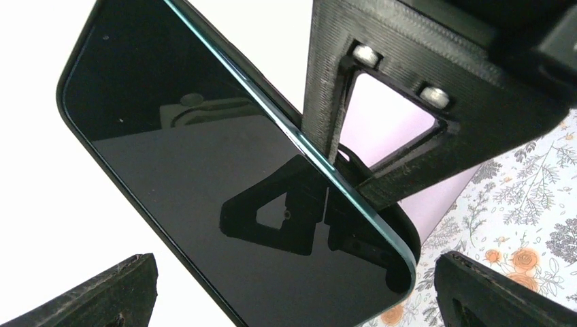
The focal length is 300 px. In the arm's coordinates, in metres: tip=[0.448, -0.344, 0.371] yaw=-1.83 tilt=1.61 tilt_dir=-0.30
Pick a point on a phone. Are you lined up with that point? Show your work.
Phone: pixel (183, 122)
Where the gripper would land if lowered straight down: (340, 309)
Offset right in the picture ≈ -0.003 m
Offset up in the picture ≈ 0.029 m
Picture right, in the arm's axes = (cos(yaw), sin(yaw)) = (cos(-1.83), sin(-1.83)) = (-0.256, -0.967)
Picture up, in the arm's axes = (-sin(yaw), cos(yaw)) = (0.967, -0.256)
Move = offset right × picture right + offset up × picture up = -0.003 × (-0.256, -0.967) + 0.029 × (0.967, -0.256) = (0.029, -0.005) m
Target = tip + move = (0.448, -0.344) + (0.029, -0.005) = (0.477, -0.349) m
Distance to move = √(0.029² + (-0.005)²) = 0.029 m
Lined up (within 0.02 m)? 0.029 ≥ 0.02, so no
